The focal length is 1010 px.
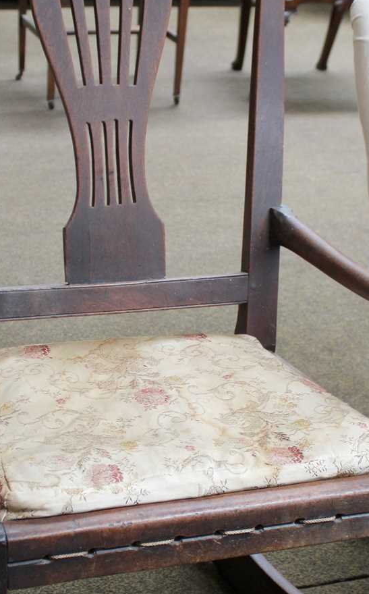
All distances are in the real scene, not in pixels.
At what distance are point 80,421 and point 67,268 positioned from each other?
27 cm

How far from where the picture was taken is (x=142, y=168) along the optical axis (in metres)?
1.40

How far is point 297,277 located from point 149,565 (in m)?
1.65

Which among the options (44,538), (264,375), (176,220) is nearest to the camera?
(44,538)

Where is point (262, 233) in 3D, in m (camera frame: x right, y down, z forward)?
(0.11, -0.09, 1.43)

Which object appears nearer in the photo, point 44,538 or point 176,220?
point 44,538

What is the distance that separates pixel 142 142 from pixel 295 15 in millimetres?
4485

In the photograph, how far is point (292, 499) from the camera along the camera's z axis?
110 cm

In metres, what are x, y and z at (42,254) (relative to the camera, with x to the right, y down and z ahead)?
(-0.37, -0.11, 2.65)

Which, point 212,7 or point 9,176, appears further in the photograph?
point 212,7

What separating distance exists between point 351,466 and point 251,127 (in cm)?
51

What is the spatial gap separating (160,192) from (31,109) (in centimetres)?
93

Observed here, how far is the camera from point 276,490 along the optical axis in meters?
1.10

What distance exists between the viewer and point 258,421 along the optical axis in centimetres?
119

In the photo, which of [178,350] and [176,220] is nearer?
[178,350]

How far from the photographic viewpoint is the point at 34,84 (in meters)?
4.12

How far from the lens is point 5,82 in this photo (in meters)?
4.11

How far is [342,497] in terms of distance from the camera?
3.66ft

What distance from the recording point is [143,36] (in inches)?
53.3

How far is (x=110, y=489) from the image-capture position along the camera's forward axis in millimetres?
1050

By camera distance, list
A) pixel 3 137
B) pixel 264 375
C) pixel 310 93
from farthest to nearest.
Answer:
pixel 310 93
pixel 3 137
pixel 264 375

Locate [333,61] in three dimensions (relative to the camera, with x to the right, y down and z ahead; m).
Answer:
(0.70, -1.10, 4.81)

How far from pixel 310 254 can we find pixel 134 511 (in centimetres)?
46
